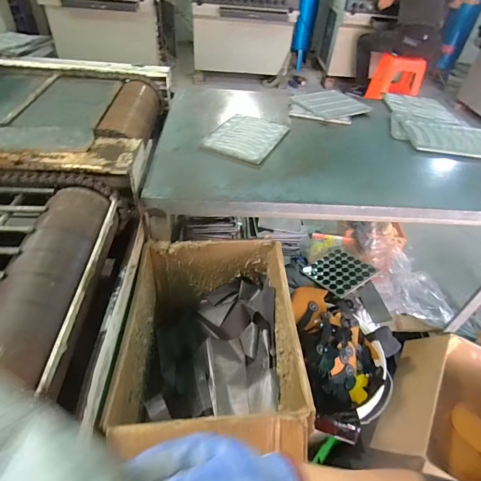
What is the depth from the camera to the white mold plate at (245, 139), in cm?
81.3
